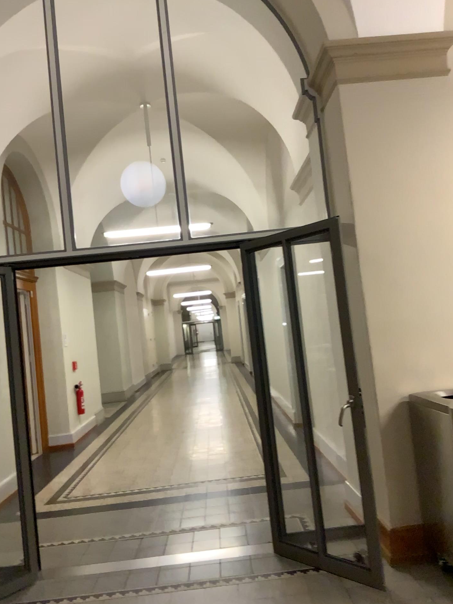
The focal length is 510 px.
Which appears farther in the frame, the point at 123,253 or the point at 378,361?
the point at 123,253

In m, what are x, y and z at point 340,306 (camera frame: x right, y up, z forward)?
(0.65, -0.02, 2.92)

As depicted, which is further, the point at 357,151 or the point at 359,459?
the point at 357,151

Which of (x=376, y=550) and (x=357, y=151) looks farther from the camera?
(x=357, y=151)

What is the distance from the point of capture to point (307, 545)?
3226mm

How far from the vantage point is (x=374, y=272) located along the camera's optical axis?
322 cm

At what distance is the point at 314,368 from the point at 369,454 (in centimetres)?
106

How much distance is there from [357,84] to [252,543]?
3177 millimetres

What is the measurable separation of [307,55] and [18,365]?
296 cm

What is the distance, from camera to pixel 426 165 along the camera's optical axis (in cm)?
326

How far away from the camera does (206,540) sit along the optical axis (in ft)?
12.2

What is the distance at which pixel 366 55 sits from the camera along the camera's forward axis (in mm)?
3252

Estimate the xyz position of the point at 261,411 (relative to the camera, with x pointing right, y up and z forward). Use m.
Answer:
(0.24, -0.76, 3.56)

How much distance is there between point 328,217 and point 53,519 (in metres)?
3.43

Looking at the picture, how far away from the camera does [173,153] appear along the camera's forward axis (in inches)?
145

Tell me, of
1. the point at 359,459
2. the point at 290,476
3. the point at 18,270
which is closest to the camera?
the point at 359,459

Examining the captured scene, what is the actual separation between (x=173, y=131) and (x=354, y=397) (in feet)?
7.37

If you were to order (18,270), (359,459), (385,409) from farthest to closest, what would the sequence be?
(18,270) > (385,409) > (359,459)

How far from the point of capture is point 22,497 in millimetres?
3453

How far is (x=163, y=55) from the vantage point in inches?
147

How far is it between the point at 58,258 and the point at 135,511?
2286 millimetres

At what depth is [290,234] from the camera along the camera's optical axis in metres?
3.16

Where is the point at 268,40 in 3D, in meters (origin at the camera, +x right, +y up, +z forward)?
(0.34, 2.12, 4.12)
